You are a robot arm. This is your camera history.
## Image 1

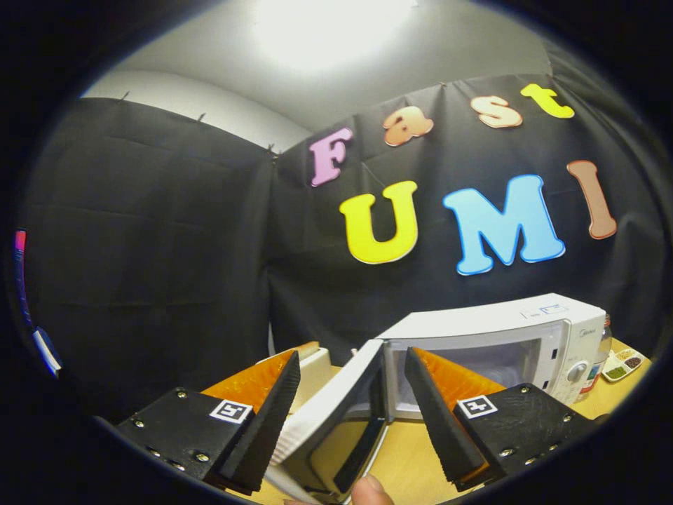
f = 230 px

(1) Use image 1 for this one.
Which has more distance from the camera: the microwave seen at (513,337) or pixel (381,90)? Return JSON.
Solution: {"answer": "pixel (381,90)"}
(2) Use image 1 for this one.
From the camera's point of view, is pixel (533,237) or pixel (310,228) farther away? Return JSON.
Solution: {"answer": "pixel (310,228)"}
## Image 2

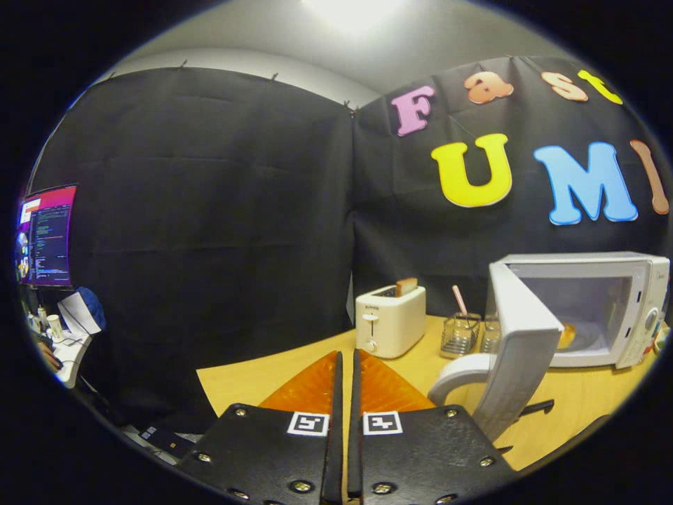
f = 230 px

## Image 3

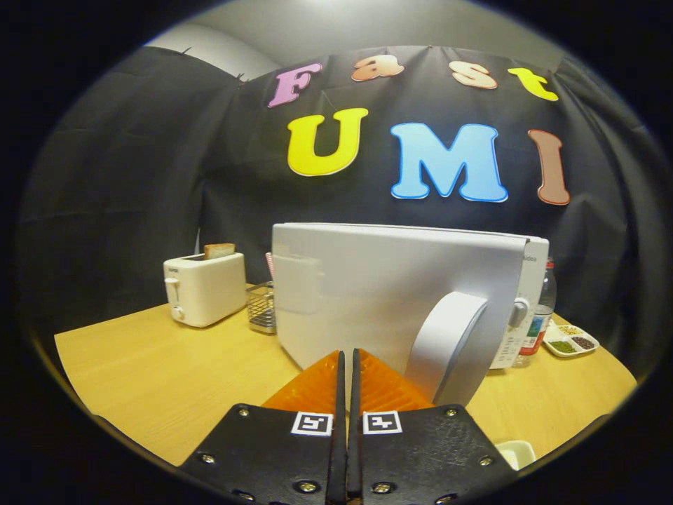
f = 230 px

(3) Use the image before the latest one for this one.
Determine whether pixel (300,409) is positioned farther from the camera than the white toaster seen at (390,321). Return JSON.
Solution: {"answer": false}
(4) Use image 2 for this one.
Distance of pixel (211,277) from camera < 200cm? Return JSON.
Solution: {"answer": true}
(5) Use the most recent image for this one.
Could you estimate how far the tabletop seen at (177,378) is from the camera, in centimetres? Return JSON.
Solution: {"answer_cm": 23.2}
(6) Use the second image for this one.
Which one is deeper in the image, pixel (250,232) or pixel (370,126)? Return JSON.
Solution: {"answer": "pixel (370,126)"}
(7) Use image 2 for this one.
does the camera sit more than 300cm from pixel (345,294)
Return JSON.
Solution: {"answer": false}
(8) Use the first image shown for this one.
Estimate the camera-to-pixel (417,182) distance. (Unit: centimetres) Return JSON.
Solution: {"answer_cm": 71.3}
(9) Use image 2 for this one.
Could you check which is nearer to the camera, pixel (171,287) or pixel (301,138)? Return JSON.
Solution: {"answer": "pixel (171,287)"}
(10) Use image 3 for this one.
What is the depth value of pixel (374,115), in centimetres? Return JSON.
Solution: {"answer_cm": 62.7}
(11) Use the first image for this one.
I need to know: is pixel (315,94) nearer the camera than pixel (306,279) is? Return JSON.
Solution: {"answer": false}
